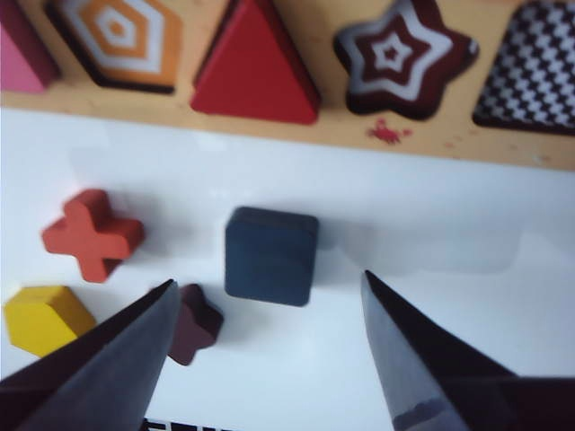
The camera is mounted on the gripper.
(1) Quick one: the red cross block at pixel (x=91, y=233) or the yellow pentagon block at pixel (x=45, y=316), which is farther out from the camera?
Solution: yellow pentagon block
(2) what is distance of the star cut-out at pixel (x=400, y=56) to the camera
I need it in millimeters. No need to be exact.
Solution: 110
(3) Which lies at a shorter distance from the camera: the cube at pixel (x=270, y=256) or the red triangle at pixel (x=256, y=67)?
Solution: red triangle
(4) What's the depth to the brown star block at pixel (x=193, y=321) in millimeters? No need to be exact.
Solution: 164
(5) check: width of the cube at pixel (x=270, y=256) < 20 millimetres? True or false?
Solution: False
